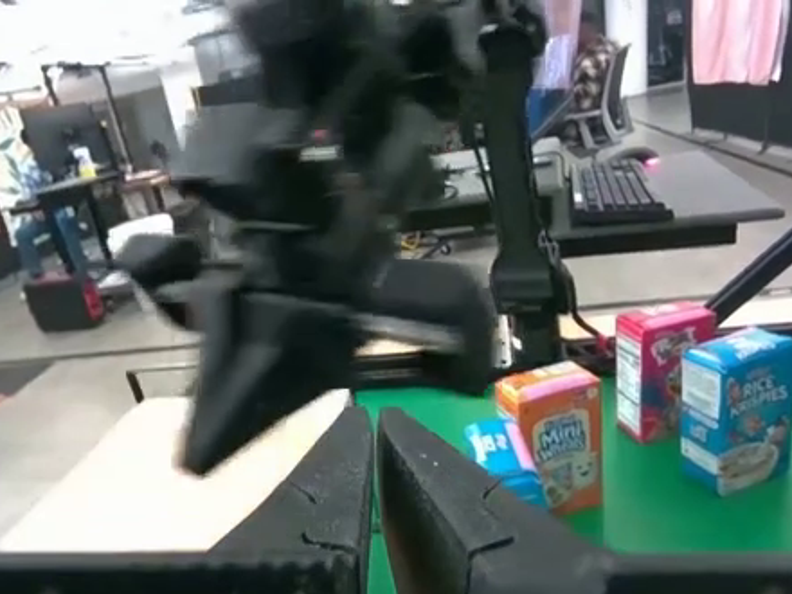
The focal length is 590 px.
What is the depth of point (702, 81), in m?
5.47
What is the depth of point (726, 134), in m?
5.53
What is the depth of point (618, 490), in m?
0.51
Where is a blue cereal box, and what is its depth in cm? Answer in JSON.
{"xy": [740, 368], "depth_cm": 44.1}
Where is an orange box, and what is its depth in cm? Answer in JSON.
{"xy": [549, 396], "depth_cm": 45.2}
